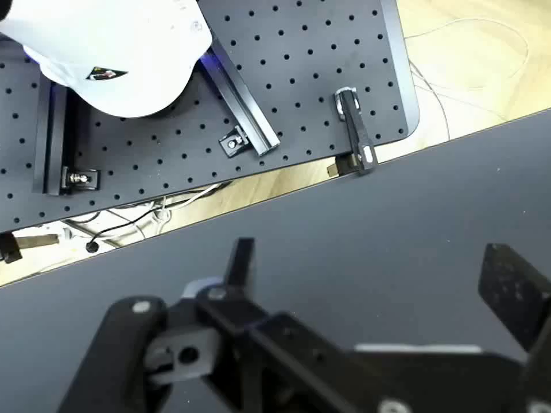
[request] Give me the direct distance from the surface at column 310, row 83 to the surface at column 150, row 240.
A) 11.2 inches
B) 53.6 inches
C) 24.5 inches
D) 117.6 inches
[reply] A
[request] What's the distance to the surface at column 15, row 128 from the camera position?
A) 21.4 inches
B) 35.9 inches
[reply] A
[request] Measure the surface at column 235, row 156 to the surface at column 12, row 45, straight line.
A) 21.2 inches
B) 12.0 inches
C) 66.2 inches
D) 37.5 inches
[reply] B
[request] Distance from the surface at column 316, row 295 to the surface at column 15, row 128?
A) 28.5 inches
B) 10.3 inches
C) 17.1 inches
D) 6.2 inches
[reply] C
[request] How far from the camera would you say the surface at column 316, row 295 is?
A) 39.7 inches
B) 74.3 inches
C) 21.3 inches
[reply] C
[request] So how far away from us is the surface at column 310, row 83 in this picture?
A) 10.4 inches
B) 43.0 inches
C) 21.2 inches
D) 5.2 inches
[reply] C
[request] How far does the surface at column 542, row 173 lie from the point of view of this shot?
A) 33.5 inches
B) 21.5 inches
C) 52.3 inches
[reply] B
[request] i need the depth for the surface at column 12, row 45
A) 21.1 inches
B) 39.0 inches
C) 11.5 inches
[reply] A
